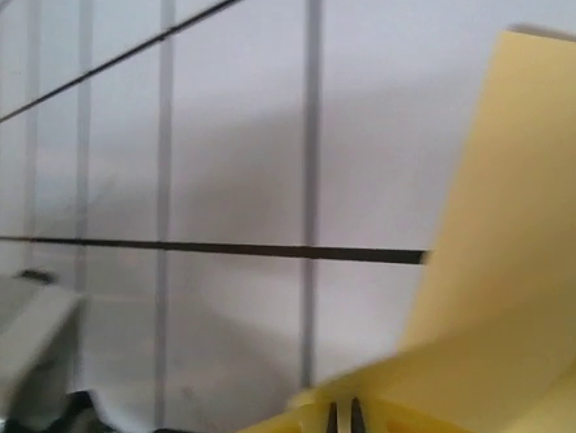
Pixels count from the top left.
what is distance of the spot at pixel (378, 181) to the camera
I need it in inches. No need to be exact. approximately 6 in
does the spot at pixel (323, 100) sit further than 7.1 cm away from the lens yes
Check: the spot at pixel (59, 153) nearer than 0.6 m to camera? yes
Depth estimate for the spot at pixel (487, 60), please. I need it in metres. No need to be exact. approximately 0.13 m
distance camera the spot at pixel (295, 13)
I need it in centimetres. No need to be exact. approximately 18 cm
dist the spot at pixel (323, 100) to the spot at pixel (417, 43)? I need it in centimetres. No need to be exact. approximately 4 cm
